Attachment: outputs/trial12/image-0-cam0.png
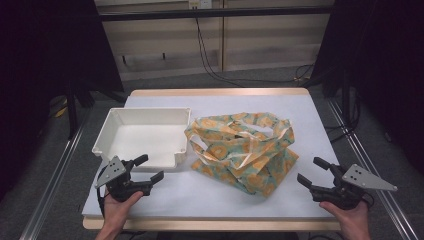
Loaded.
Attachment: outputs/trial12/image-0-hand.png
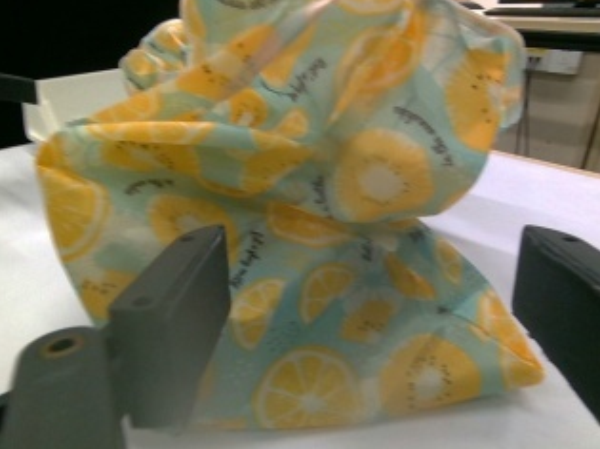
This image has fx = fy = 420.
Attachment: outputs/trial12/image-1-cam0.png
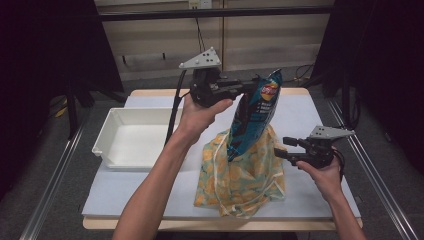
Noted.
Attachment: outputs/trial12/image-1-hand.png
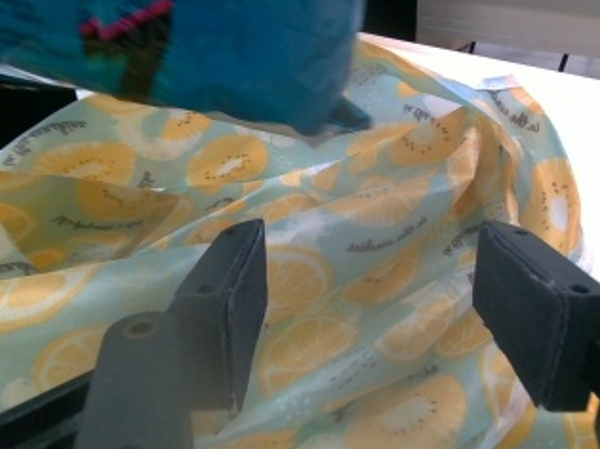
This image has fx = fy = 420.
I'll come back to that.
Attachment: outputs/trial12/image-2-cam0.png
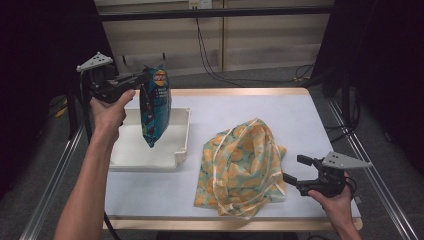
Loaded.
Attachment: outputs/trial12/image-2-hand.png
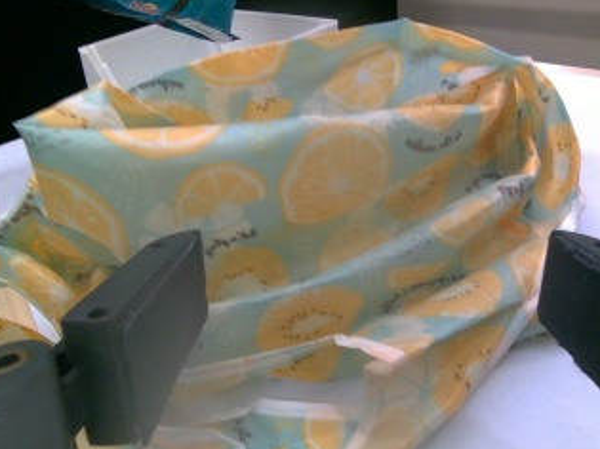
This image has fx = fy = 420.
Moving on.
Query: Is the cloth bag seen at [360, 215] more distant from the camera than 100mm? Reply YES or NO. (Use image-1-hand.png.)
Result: YES
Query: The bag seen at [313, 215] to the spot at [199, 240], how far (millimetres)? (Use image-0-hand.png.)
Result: 107
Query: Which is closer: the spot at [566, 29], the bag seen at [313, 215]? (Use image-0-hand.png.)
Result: bag seen at [313, 215]
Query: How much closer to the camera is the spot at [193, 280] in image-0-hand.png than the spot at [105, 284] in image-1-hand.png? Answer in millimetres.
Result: 32
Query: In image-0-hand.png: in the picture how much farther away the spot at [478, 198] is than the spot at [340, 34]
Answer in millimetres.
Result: 228
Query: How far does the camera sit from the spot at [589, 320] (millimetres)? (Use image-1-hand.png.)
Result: 68
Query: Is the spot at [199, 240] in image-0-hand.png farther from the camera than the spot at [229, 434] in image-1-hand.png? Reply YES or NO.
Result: NO
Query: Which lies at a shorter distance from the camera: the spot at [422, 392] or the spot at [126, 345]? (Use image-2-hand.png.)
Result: spot at [126, 345]
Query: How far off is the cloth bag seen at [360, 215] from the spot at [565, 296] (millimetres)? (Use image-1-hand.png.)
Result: 93
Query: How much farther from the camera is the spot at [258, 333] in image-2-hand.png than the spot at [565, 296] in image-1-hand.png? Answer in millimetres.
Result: 106
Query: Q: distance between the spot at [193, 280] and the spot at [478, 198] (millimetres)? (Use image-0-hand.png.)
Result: 366
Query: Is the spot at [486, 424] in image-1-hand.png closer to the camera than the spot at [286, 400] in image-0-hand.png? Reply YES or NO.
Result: YES
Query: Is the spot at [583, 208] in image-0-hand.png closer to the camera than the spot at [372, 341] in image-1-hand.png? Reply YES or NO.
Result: NO
